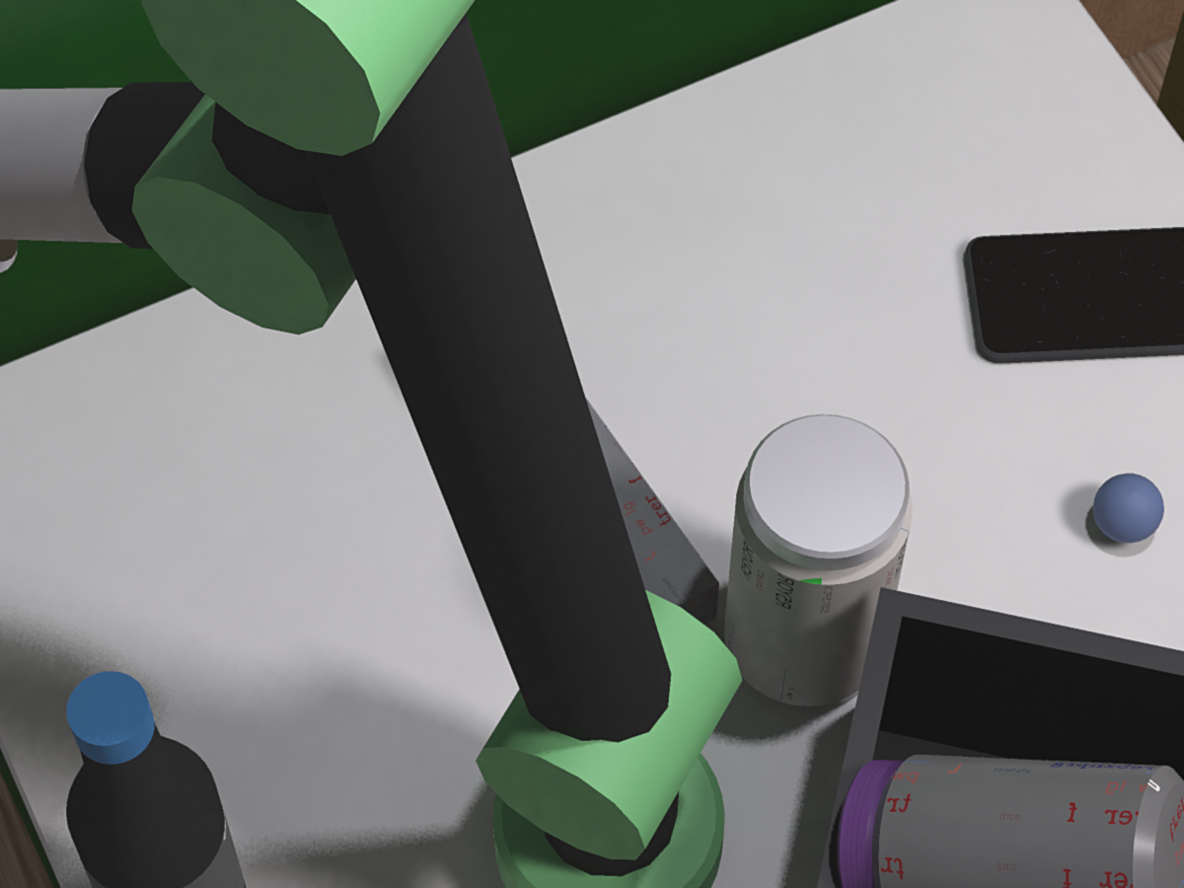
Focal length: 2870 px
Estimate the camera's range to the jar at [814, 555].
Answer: That's 118.0cm.
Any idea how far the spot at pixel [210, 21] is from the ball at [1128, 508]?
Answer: Straight line: 65.8cm.
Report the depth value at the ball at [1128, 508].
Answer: Depth: 132.3cm.
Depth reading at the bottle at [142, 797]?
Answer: Roughly 109.2cm.
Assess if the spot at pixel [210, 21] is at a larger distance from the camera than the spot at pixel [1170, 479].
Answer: No.
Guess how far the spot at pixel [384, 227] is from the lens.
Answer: 86.0cm.
